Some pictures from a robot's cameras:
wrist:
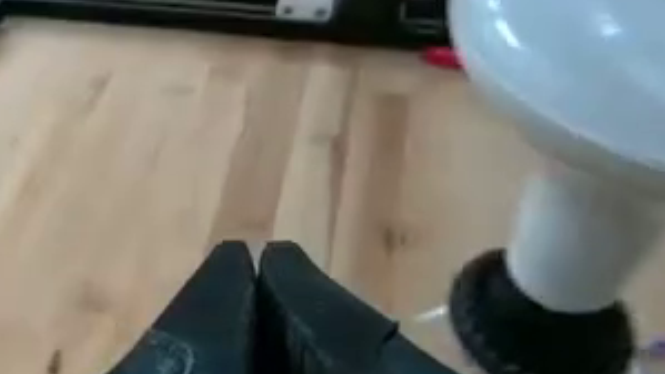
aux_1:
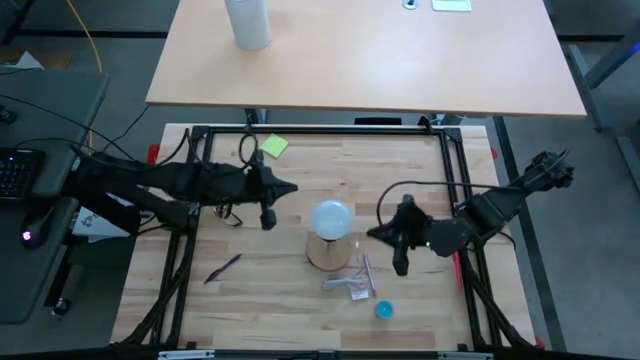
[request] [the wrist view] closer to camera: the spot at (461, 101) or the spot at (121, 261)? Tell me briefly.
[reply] The spot at (121, 261) is closer.
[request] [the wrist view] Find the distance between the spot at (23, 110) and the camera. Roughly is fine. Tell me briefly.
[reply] Around 59 cm.
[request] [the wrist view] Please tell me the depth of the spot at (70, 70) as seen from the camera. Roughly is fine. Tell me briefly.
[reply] Looks like 63 cm.
